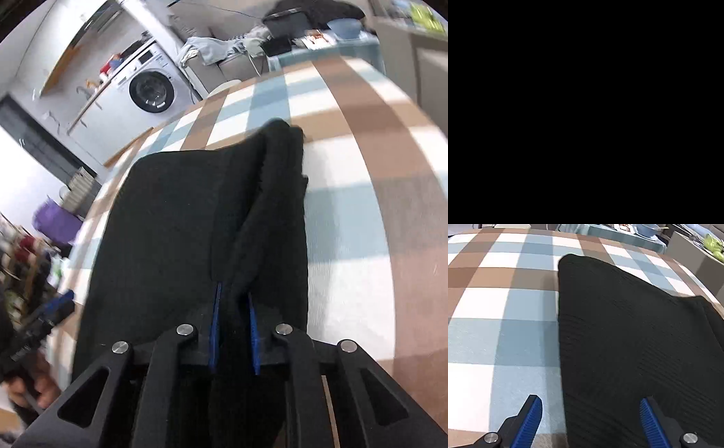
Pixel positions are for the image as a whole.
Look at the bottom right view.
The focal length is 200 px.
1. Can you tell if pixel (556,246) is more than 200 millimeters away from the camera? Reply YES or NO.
YES.
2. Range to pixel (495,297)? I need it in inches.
Approximately 10.2 inches.
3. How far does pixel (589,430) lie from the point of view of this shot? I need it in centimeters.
Approximately 14.5 centimeters.
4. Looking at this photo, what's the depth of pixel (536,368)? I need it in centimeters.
Approximately 19.5 centimeters.
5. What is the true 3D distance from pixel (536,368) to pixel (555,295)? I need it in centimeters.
Approximately 13.5 centimeters.
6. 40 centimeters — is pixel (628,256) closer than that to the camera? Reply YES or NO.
NO.
